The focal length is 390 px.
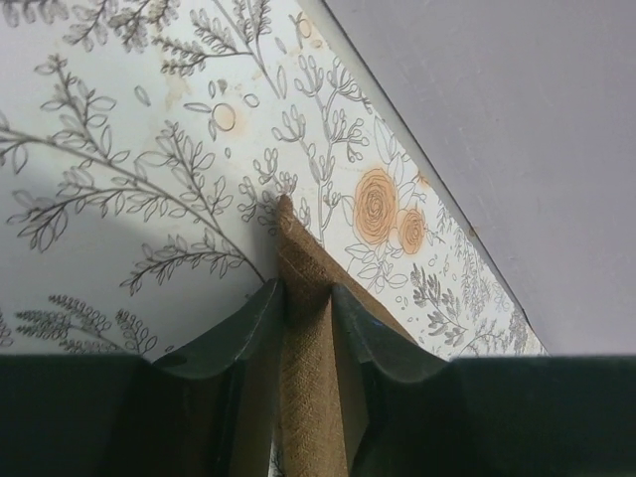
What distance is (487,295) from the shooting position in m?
0.333

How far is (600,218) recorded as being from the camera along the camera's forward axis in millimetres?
251

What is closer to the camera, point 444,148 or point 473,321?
point 444,148

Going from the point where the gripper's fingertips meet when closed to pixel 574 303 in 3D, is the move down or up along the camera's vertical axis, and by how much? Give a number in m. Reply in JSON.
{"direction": "down", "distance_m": 0.046}

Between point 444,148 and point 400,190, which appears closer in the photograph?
point 400,190

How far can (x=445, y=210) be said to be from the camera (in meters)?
0.259

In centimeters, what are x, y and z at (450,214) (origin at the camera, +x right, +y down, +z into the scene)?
(9.5, -1.9, 26.4)

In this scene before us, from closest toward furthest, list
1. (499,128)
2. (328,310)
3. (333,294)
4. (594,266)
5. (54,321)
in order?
(54,321) → (333,294) → (328,310) → (499,128) → (594,266)

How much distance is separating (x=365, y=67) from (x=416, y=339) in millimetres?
163

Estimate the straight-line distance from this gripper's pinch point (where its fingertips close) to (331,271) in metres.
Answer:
0.022

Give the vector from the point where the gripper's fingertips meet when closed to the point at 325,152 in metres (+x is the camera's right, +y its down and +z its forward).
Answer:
(0.008, -0.057, 0.019)

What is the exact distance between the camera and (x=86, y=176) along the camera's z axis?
0.339ft

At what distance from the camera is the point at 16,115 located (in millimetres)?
91

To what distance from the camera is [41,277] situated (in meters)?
0.098

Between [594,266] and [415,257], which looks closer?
[415,257]

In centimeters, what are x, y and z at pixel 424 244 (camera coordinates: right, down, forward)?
(7.1, 0.2, 24.2)

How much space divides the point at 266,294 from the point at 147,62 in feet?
0.254

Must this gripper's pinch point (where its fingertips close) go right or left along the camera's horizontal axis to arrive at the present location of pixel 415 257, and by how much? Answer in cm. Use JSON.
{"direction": "right", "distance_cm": 6.5}

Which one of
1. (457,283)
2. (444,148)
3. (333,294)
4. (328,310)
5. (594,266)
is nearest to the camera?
(333,294)

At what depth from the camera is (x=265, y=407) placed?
10.4 centimetres

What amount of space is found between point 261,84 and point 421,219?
134mm

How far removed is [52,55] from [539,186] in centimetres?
26.1

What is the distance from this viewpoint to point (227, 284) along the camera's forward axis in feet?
0.458

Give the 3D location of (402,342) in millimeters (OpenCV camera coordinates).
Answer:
(21, 22, 87)

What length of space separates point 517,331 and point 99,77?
436 millimetres

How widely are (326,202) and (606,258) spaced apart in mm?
252

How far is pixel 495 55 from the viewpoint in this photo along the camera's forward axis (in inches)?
6.71
